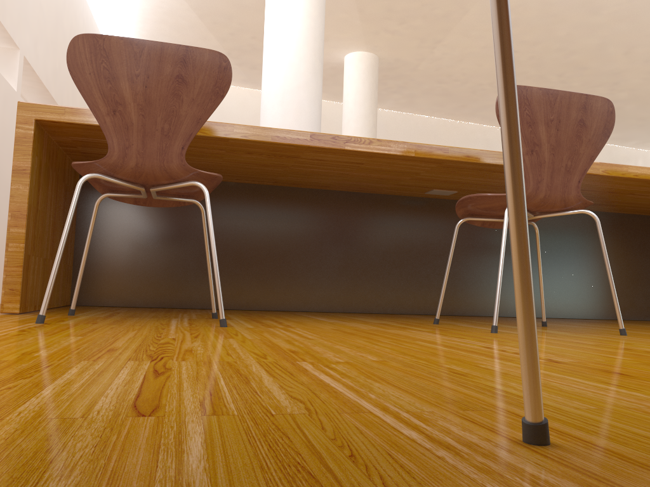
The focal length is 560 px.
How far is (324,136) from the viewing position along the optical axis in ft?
6.00

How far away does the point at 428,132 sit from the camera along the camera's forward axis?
8.84m

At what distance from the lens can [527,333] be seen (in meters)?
0.36

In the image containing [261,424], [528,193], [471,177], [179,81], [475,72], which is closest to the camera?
[261,424]

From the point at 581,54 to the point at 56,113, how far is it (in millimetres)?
6546

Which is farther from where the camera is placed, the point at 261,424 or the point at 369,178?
the point at 369,178

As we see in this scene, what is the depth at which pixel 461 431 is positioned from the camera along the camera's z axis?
397mm

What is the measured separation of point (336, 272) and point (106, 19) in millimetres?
5257

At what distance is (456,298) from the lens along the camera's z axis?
106 inches

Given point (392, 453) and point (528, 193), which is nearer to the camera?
point (392, 453)

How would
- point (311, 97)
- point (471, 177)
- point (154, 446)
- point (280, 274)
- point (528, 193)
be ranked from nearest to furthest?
point (154, 446) < point (528, 193) < point (471, 177) < point (280, 274) < point (311, 97)

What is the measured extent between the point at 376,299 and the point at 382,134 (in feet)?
21.0

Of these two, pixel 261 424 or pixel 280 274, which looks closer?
pixel 261 424

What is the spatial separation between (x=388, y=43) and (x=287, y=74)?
322 cm

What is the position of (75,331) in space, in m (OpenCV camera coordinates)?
(-0.49, 0.17, 1.10)

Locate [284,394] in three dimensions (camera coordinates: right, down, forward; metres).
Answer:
(-0.04, 0.14, 0.52)

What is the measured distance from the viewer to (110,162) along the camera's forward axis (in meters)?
1.37

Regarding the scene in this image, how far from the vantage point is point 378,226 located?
2622 millimetres

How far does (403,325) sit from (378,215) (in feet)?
3.27

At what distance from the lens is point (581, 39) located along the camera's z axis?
6308mm

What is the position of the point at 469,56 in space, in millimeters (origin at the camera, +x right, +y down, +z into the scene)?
(1754, -2279, 6838)

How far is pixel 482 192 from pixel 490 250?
0.37 m

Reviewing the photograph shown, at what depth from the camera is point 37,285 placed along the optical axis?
1.76 meters
